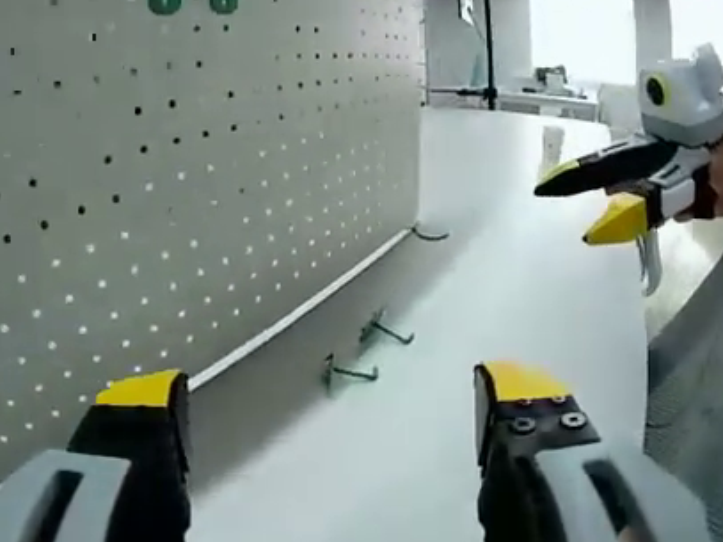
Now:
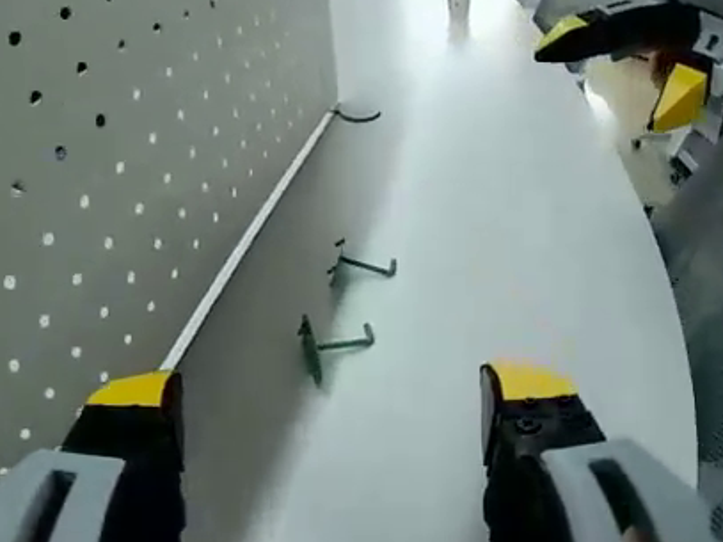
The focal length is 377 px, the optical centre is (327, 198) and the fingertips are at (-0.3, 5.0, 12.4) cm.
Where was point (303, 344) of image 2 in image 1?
[323, 368]
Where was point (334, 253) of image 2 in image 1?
[372, 317]
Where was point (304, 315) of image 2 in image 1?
[331, 354]
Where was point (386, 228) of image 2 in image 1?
[419, 312]
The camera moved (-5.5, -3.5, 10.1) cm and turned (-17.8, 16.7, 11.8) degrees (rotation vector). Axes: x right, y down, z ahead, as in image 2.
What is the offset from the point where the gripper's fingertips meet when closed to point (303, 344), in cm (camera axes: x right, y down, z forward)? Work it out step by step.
In image 1: (323, 368)
Lens distortion: too large to triangulate
Depth by eye ≈ 22.1 cm
Right of the camera ≈ -1.5 cm
Down from the camera ≈ 9.0 cm
Offset = (right, down, depth) − fingertips = (-1.5, 9.0, 22.1) − (-0.3, 5.0, 12.4) = (-1.2, 4.0, 9.7) cm
Is that point where the fingertips would close? no
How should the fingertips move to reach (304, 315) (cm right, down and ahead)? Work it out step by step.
In image 1: (331, 354)
Lens distortion: small
Corrected for the turn = (331, 354) rotated by (17.8, -16.7, -11.8) degrees = (241, 239)
Parallax in y = 239 − 315 = -76 px
Pixels from centre = 239 − 198 = 41 px
Depth = (focal length × move down − pixels from centre × move ahead) ÷ parallax = (377 × (-3.5) − 41 × 10.1) ÷ (-76) = (-1319.5 − 414.1) ÷ (-76) = -1733.6 ÷ (-76) = 22.8 cm
Right of the camera ≈ -1.5 cm
Down from the camera ≈ 7.3 cm
Offset = (right, down, depth) − fingertips = (-1.5, 7.3, 22.8) − (-0.3, 5.0, 12.4) = (-1.2, 2.3, 10.4) cm
Is that point where the fingertips would close? no
